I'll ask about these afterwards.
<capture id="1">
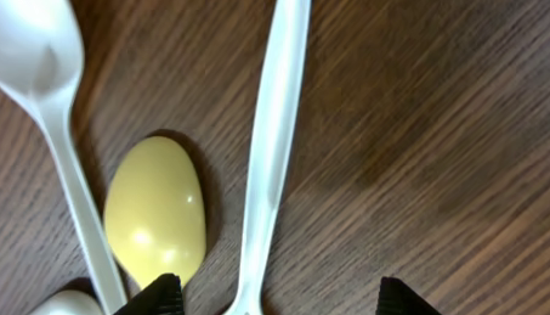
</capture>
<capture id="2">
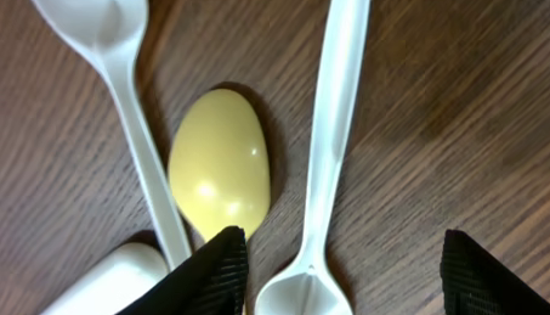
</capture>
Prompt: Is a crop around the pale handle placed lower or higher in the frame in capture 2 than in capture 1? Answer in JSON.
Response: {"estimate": "higher"}

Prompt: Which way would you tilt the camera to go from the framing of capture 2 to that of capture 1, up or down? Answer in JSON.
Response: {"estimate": "up"}

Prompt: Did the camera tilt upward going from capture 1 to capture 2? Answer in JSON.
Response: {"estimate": "no"}

